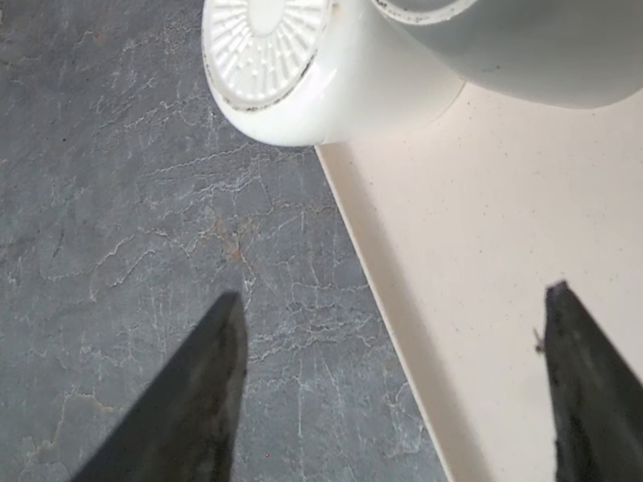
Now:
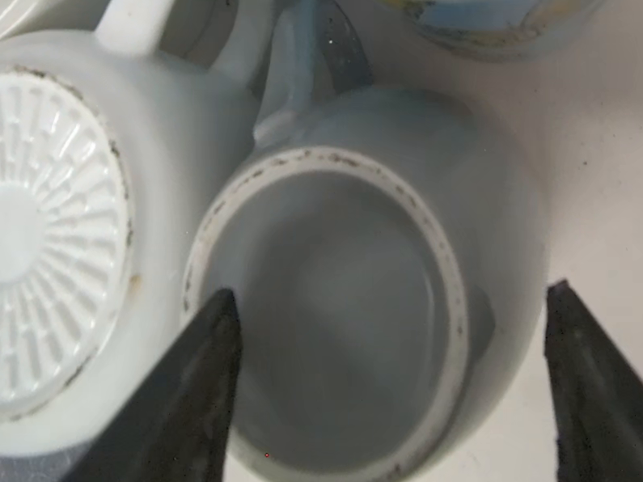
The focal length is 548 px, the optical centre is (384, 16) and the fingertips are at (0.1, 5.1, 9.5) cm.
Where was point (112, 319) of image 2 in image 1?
[323, 31]
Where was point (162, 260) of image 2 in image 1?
out of view
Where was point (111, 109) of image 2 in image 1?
out of view
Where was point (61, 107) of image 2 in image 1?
out of view
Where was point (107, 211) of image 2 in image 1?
out of view
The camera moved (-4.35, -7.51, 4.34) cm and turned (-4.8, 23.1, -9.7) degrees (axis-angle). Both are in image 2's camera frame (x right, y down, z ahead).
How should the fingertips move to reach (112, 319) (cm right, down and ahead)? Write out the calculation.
In image 1: (323, 31)
Lens distortion: small
Corrected for the turn = (323, 31) rotated by (4.8, -23.1, 9.7) degrees = (77, -49)
Parallax in y = -49 − 319 = -368 px
Pixels from centre = -49 − 16 = -65 px
Depth = (focal length × move down − pixels from centre × move ahead) ÷ parallax = (548 × (-7.51) − (-65) × 4.34) ÷ (-368) = (-4115.48 − (-282.1)) ÷ (-368) = -3833.38 ÷ (-368) = 10.4 cm
Right of the camera ≈ -5.2 cm
Down from the camera ≈ 5.4 cm
From the fingertips = (right, down, depth) − fingertips = (-5.2, 5.4, 10.4) − (0.1, 5.1, 9.5) = (-5.3, 0.3, 0.9) cm
Between the fingers? no
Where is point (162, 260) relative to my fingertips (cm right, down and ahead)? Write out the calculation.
In image 1: out of view, so can't triangulate
Estimated depth ≈ 11.3 cm
Right of the camera ≈ -4.6 cm
Down from the camera ≈ 4.7 cm
From the fingertips = (right, down, depth) − fingertips = (-4.6, 4.7, 11.3) − (0.1, 5.1, 9.5) = (-4.7, -0.4, 1.8) cm
Between the fingers? no
